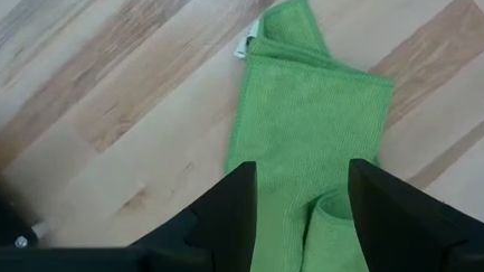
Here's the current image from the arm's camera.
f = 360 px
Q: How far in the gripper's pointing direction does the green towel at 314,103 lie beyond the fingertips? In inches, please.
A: 6.4
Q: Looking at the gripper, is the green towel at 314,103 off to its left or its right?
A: right
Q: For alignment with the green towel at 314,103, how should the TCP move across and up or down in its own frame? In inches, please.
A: right: 1.0 / down: 1.2
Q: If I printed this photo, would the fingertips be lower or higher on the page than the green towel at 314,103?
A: lower
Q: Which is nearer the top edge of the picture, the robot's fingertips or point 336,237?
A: the robot's fingertips
